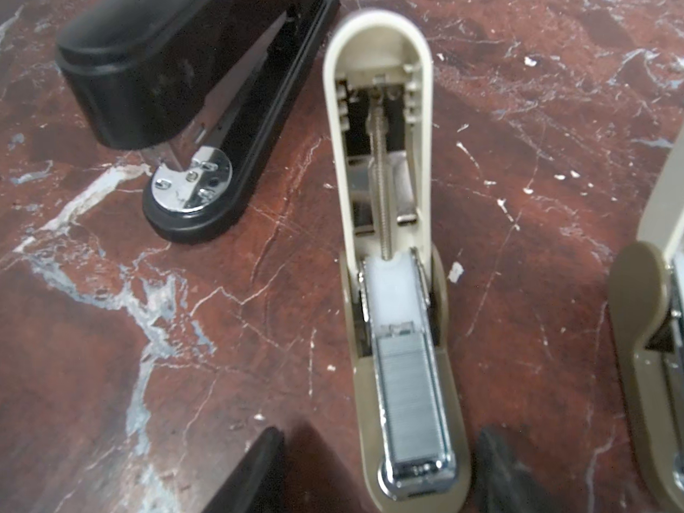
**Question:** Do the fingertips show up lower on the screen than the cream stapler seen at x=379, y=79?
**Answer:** Yes.

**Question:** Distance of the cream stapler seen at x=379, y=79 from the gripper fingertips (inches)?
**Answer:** 3.3in.

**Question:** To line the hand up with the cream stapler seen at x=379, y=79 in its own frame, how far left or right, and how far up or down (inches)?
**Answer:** 0.1in to the right / 3.1in up.

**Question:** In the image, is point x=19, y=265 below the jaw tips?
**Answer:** No.

